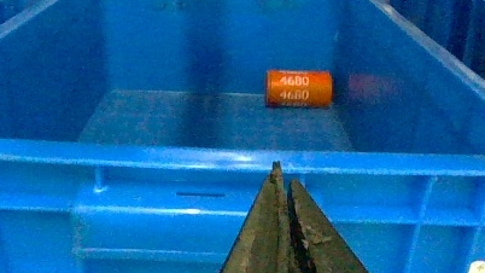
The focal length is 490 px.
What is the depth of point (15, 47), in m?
0.35
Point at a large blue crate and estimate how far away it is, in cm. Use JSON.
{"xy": [76, 175], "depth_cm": 20.0}
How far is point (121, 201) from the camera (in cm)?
19.7
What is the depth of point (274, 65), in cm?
61.7
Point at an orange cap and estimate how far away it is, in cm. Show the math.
Position in the image: (288, 87)
Endpoints: (265, 88), (332, 90)
Size in pixels = sqrt((332 - 265)^2 + (90 - 88)^2) = 67 px
True size ≈ 8.0 cm
Depth = focal length * true size / size in pixels = 490 * 8.0 / 67 = 58.5 cm
